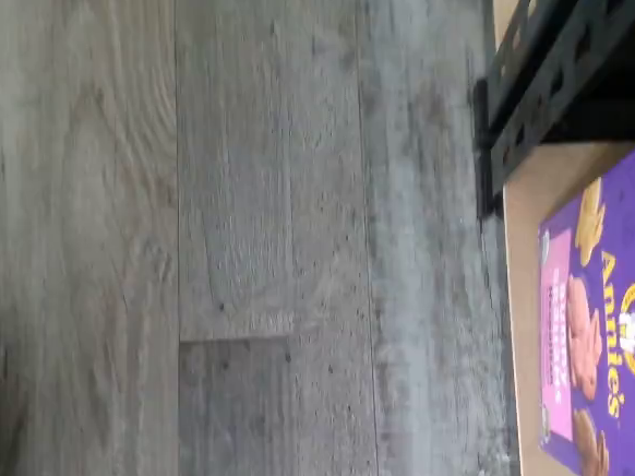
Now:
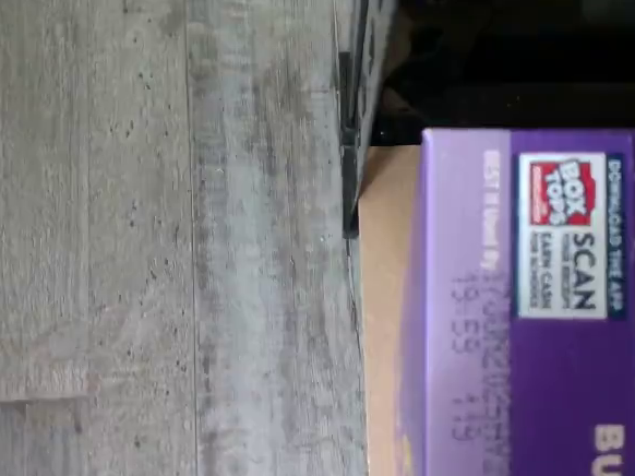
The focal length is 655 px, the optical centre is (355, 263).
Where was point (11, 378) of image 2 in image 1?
[238, 321]
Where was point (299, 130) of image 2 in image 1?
[442, 138]
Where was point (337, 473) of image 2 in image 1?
[477, 395]
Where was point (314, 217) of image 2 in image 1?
[455, 204]
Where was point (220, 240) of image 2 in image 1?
[385, 222]
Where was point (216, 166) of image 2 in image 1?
[381, 166]
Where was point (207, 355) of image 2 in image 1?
[378, 306]
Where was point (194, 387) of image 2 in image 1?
[370, 329]
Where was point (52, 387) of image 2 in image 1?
[268, 328]
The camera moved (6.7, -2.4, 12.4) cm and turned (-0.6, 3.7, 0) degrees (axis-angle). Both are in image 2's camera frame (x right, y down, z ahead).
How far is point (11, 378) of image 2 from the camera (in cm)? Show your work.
Match in image 1: (238, 321)
Lens distortion: small
Corrected for the turn = (238, 321) rotated by (0.6, -3.7, 0) degrees = (194, 315)
Disparity in x = 194 − 11 = 183 px
Pixels from centre = 194 − 355 = -161 px
Depth = (focal length × move right − pixels from centre × move ahead) / disparity = (655 × 6.7 − (-161) × 12.4) / 183 = (4388.5 − (-1996.4)) / 183 = 6384.9 / 183 = 34.9 cm
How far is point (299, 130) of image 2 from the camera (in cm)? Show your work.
Match in image 1: (442, 138)
Lens distortion: small
Corrected for the turn = (442, 138) rotated by (0.6, -3.7, 0) degrees = (399, 132)
Disparity in x = 399 − 299 = 100 px
Pixels from centre = 399 − 355 = 44 px
Depth = (focal length × move right − pixels from centre × move ahead) / disparity = (655 × 6.7 − 44 × 12.4) / 100 = (4388.5 − 545.6) / 100 = 3842.9 / 100 = 38.4 cm
